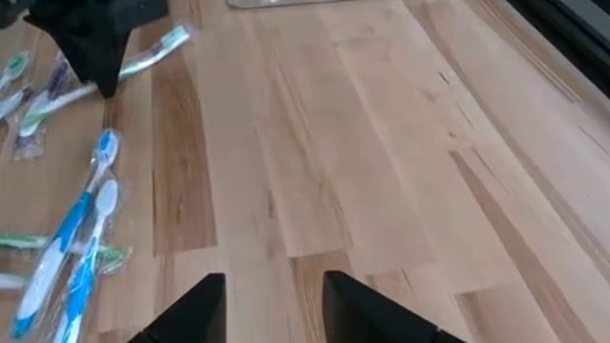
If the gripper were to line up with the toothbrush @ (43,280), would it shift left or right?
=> left
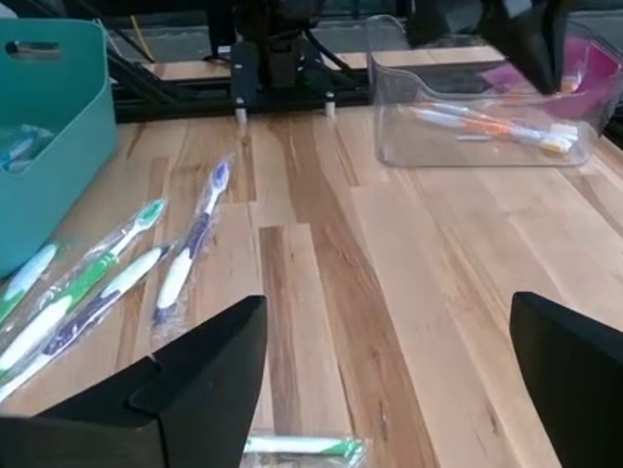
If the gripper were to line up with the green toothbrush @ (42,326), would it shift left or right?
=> left
